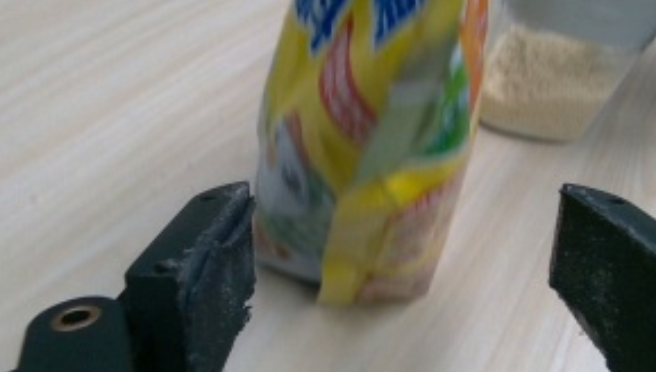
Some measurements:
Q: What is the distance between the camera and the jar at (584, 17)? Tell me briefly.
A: Close to 203 mm.
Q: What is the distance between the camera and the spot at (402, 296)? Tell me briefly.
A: Close to 195 mm.
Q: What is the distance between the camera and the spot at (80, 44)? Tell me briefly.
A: Close to 285 mm.
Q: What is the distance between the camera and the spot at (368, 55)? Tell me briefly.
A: Close to 118 mm.
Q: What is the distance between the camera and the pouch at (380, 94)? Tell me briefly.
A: Close to 121 mm.
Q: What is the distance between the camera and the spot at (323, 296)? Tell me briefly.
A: Close to 180 mm.
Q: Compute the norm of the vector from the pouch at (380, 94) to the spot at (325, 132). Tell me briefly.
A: The distance is about 21 mm.
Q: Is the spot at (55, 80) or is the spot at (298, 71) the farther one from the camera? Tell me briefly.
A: Looks like the spot at (55, 80).
